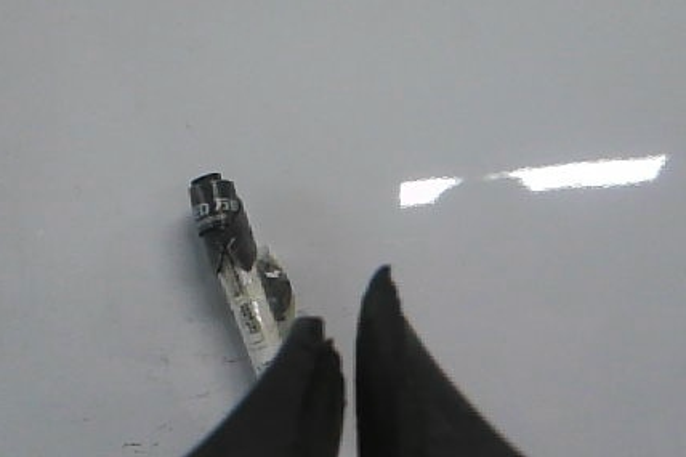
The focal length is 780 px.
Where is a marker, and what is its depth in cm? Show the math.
Position in the image: (238, 270)
Opposite edges: (217, 280), (274, 256)
Span in the image = √((274 - 217)² + (280 - 256)²) = 62 px
Actual span ≈ 2.9 cm
Depth = focal length · actual span / span in the image = 780 · 2.9 / 62 = 36.5 cm
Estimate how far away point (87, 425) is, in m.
0.349
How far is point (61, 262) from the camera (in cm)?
35.1
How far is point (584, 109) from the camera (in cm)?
35.7
